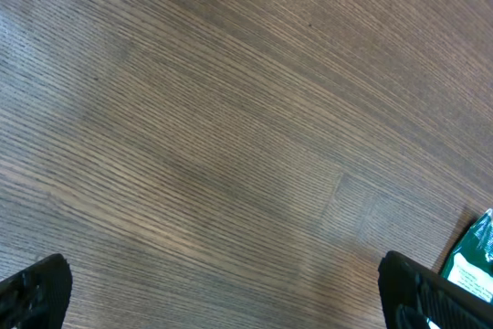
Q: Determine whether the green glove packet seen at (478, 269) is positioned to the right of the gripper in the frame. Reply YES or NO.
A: YES
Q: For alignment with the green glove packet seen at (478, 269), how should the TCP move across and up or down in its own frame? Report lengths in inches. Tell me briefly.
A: Shift 8.5 in right and 4.6 in down.
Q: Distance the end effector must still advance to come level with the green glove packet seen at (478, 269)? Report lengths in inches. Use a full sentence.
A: Along the gripper's pointing direction, the green glove packet seen at (478, 269) lies ahead of the fingertips by 4.6 in.
